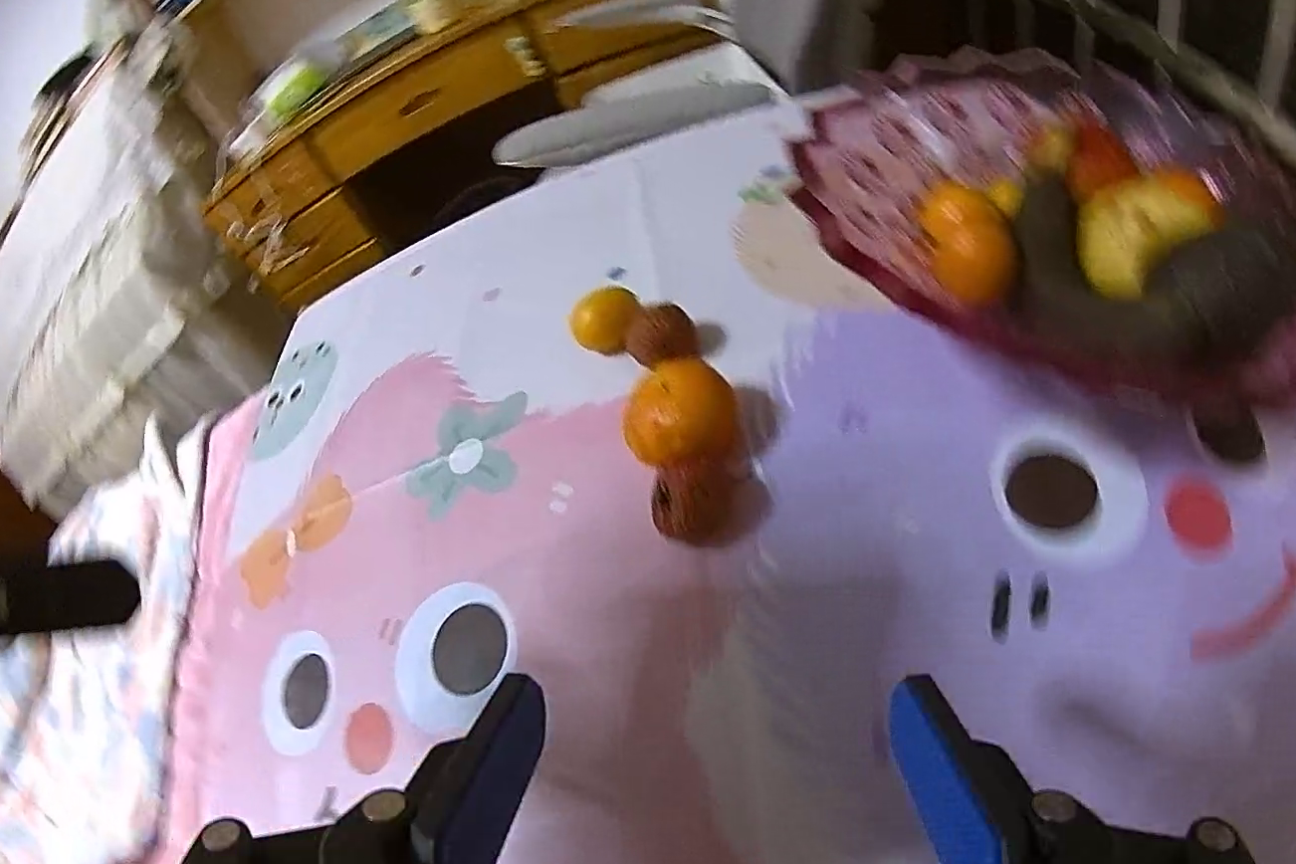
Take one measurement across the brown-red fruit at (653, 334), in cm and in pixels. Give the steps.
Physical size ≈ 3.3 cm
Edge pixels: (626, 342), (695, 324)
Size in the image = √((695 − 626)² + (342 − 324)²) = 71 px
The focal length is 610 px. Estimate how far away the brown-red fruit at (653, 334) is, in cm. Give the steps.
Depth = focal length × physical size ÷ size in the image = 610 × 3.3 ÷ 71 = 28.4 cm
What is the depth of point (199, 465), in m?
0.62
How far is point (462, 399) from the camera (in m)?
0.32
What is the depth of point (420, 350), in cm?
35.1
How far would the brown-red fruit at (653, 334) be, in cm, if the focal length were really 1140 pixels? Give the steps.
Depth = focal length × physical size ÷ size in the image = 1140 × 3.3 ÷ 71 = 53.0 cm
